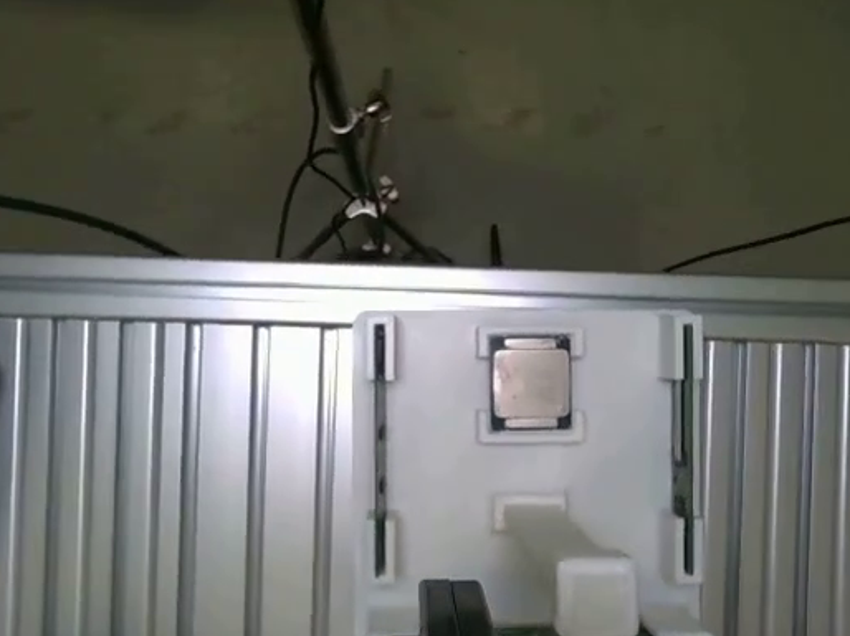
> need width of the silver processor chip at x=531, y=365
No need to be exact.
Maybe 4 centimeters.
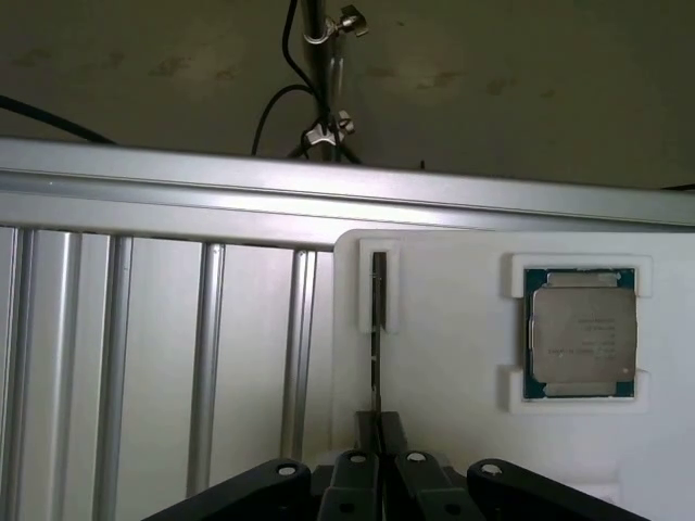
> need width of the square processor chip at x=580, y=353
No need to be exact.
Maybe 4 centimeters.
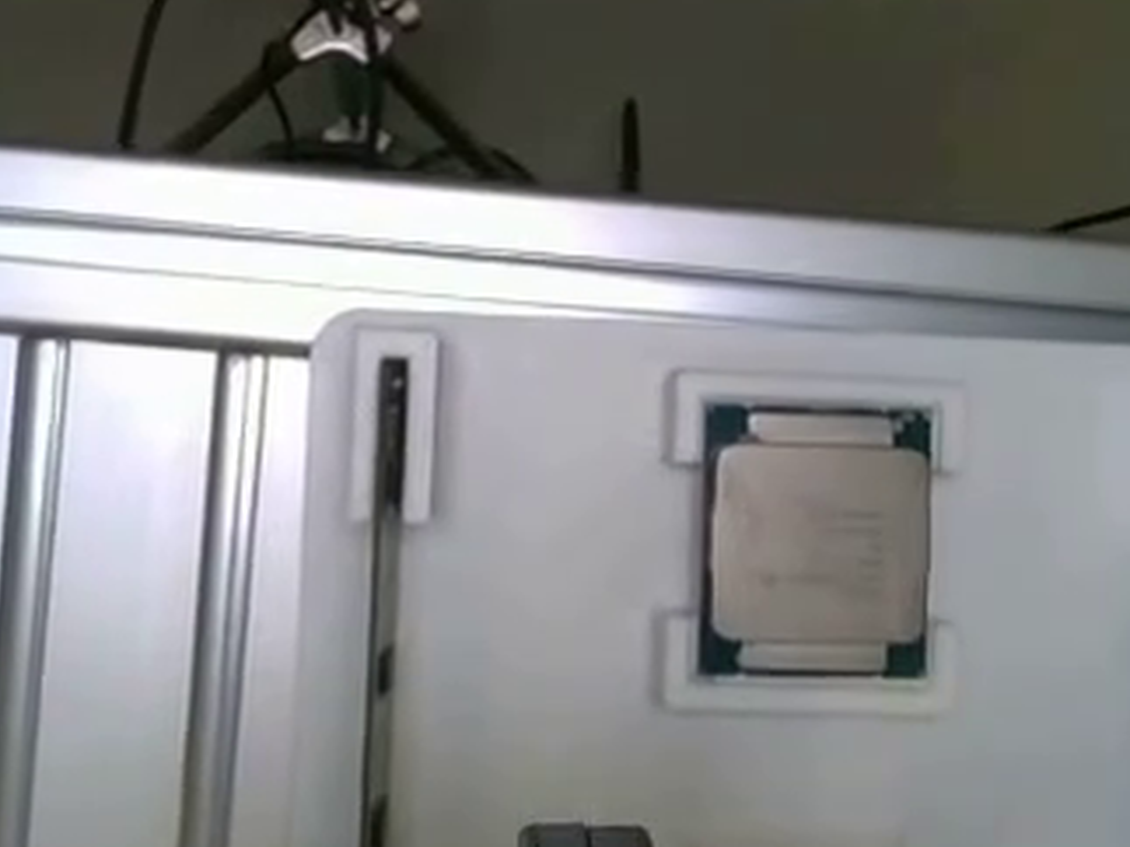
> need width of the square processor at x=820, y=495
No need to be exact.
Maybe 4 centimeters.
